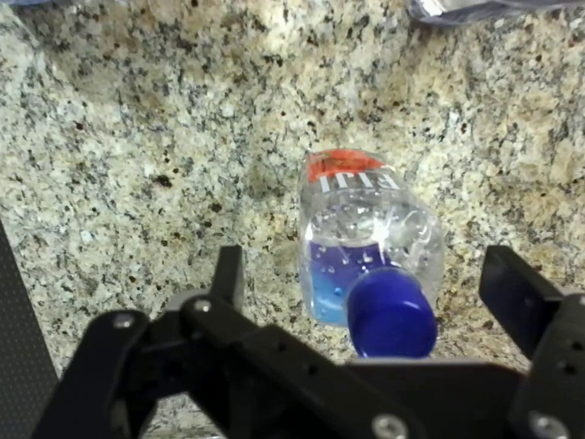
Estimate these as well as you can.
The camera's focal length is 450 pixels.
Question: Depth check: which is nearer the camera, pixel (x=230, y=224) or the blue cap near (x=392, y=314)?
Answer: the blue cap near (x=392, y=314)

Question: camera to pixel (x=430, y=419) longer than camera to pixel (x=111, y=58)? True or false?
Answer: false

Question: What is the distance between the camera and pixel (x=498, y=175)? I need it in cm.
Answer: about 31.9 cm

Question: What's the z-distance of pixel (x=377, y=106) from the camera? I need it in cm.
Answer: about 30.4 cm

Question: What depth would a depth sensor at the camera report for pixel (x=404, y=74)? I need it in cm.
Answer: about 29.7 cm

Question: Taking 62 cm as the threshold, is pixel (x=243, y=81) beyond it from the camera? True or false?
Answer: false

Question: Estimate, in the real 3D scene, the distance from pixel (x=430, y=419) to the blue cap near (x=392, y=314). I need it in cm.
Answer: about 7.0 cm

